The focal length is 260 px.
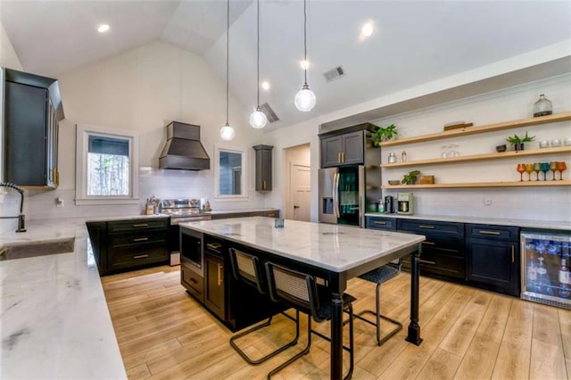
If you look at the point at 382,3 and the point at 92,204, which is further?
the point at 92,204

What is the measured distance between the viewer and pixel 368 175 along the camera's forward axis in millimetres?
4594

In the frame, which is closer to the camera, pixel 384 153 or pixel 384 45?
pixel 384 45

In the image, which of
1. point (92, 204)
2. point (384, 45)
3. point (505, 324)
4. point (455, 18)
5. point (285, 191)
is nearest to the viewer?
point (505, 324)

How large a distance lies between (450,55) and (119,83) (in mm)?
5285

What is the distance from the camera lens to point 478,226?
11.0 feet

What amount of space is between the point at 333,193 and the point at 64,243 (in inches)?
153

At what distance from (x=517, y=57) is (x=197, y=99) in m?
5.30

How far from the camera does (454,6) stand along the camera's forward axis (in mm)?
2865

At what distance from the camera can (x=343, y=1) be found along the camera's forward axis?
10.9ft

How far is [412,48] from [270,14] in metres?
2.20

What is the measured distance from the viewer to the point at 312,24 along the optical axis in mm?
3795

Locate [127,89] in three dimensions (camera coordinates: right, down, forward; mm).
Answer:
(-2897, -1836, 4676)

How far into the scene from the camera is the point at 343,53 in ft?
13.0

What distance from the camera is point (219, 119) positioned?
587 cm

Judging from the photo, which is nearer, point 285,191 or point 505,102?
point 505,102

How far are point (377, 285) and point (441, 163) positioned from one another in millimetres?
2997

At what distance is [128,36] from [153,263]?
373 centimetres

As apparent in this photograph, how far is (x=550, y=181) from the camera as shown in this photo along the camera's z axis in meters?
3.10

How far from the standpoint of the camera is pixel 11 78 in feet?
7.38

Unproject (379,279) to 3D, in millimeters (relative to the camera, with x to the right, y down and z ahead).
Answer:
(795, 757, 2158)

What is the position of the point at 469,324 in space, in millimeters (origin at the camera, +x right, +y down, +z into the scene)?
(1798, 1310, 2494)

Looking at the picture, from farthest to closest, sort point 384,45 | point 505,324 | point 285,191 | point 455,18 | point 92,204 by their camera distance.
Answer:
point 285,191, point 92,204, point 384,45, point 455,18, point 505,324
